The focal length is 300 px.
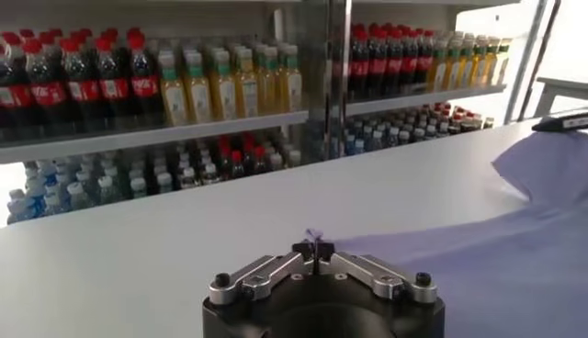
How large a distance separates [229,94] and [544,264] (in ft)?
2.632

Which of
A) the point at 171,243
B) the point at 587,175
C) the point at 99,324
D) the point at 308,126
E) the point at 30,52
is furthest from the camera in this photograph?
the point at 308,126

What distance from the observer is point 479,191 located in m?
0.406

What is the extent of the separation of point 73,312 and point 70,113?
2.288 feet

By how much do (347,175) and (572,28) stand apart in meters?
2.755

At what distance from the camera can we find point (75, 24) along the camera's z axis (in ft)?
3.091

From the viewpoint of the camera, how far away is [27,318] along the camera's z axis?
0.777 ft

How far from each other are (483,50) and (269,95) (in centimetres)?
92.1

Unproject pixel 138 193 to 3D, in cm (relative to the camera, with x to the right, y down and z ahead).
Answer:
(-45.4, 5.6, 87.8)

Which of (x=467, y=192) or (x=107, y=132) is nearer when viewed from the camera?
(x=467, y=192)

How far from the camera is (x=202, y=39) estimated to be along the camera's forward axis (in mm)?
1030

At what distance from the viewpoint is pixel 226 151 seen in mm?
994

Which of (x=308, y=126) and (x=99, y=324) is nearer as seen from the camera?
(x=99, y=324)

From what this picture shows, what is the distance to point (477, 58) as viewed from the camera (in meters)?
1.215

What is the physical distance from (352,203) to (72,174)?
3.041 ft

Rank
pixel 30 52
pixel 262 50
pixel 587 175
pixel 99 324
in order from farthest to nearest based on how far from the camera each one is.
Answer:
pixel 262 50, pixel 30 52, pixel 587 175, pixel 99 324

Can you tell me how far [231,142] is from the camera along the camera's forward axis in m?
1.062

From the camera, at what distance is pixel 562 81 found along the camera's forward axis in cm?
112.0

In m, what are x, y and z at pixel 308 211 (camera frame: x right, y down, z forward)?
(0.017, 0.045, 0.364)

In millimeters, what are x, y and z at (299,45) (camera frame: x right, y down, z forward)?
(19, -414, 974)

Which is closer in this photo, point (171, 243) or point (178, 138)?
point (171, 243)

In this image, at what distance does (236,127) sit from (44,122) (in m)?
0.477

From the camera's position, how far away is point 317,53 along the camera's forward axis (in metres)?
0.889
